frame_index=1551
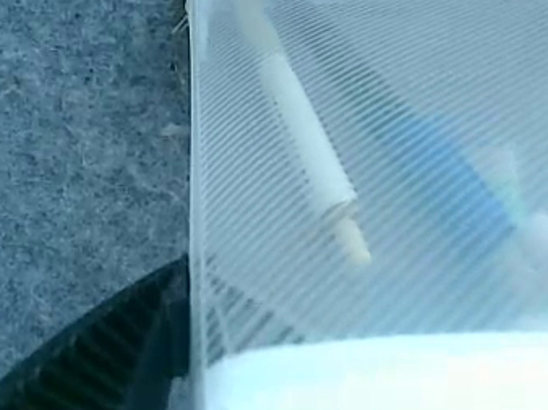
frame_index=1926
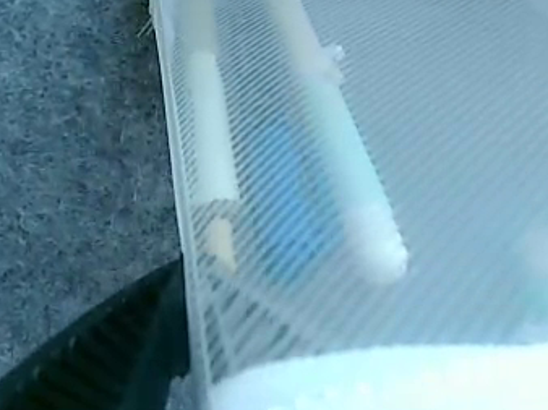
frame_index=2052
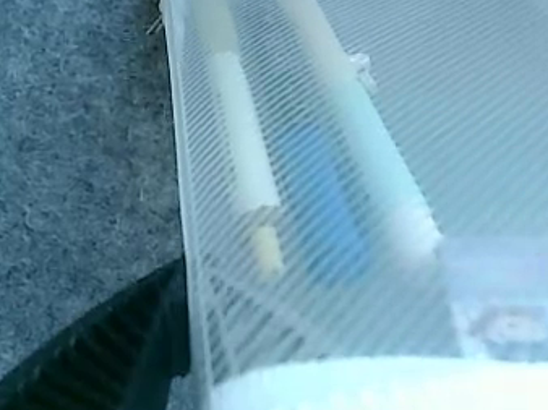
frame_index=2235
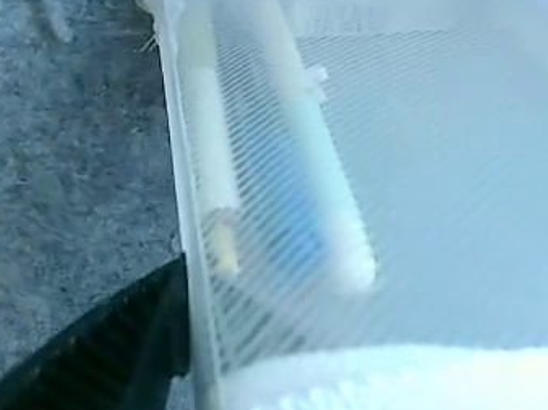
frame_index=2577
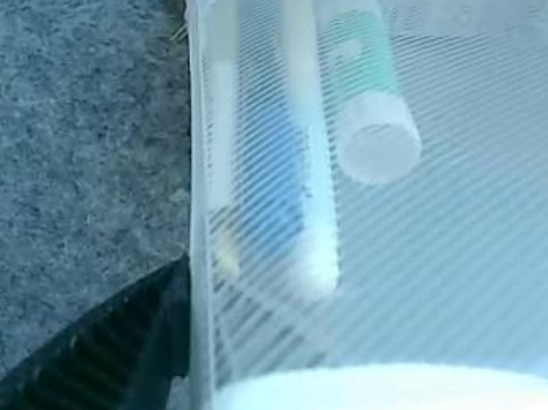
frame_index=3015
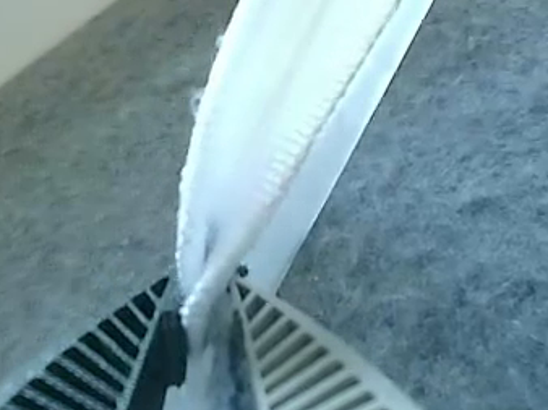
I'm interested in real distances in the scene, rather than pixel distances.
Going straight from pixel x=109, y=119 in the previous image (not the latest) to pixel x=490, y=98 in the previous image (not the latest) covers 0.127 m.
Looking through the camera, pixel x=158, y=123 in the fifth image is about 0.247 m away.
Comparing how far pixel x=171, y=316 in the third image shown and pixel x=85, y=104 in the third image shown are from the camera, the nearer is pixel x=171, y=316 in the third image shown.
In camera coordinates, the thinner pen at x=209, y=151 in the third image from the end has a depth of 0.166 m.
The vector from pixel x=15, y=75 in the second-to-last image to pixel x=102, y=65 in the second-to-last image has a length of 0.029 m.
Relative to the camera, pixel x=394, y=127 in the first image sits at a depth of 0.239 m.
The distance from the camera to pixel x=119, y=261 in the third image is 0.277 m.
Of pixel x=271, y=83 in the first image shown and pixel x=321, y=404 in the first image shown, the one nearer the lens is pixel x=321, y=404 in the first image shown.
